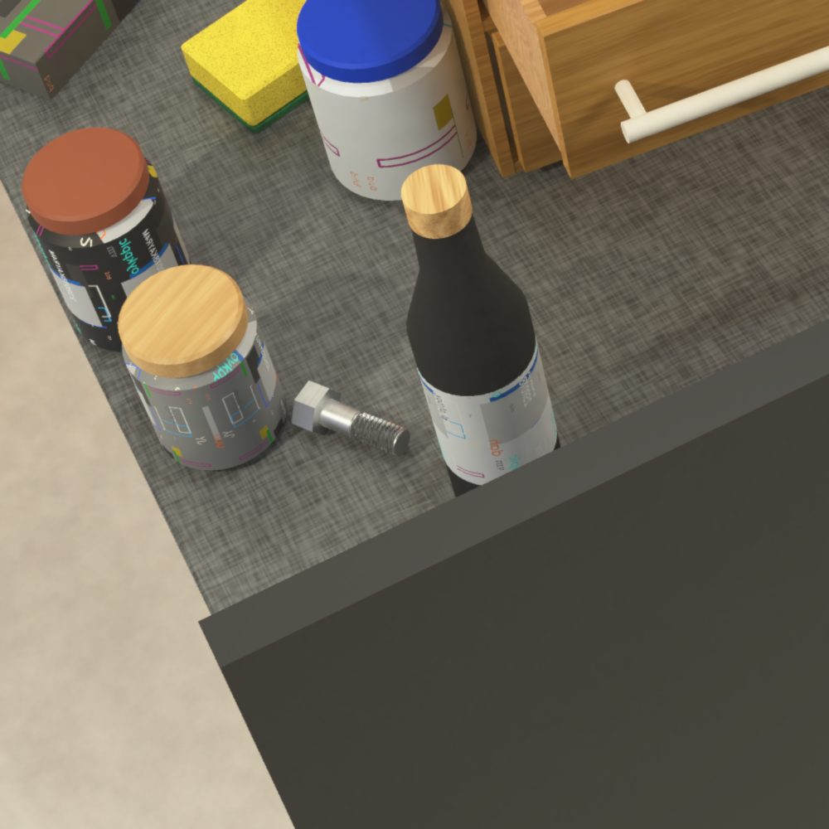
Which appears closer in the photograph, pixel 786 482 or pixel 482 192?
pixel 786 482

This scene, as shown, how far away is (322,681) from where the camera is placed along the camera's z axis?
808 millimetres

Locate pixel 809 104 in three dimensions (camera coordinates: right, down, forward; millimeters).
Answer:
(227, -179, 1428)

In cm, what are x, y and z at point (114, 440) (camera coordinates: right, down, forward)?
(-30.3, 2.6, 251.5)

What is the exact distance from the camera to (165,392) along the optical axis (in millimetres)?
1287

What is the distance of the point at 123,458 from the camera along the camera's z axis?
249.9 centimetres

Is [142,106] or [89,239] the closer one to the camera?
[89,239]

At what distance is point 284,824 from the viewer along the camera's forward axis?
221.2 cm

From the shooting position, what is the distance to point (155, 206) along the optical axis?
1.344 meters

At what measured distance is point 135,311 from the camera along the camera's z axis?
1.295 metres

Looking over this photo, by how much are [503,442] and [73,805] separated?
114.8 cm

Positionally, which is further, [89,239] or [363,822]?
[89,239]

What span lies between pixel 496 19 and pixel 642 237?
153mm

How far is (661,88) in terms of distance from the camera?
123.1 cm

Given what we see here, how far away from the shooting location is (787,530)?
86.1 centimetres

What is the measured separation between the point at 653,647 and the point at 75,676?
5.035 feet

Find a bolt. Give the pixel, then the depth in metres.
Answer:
[345,419], 1.326 metres

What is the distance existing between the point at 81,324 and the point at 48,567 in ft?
3.506
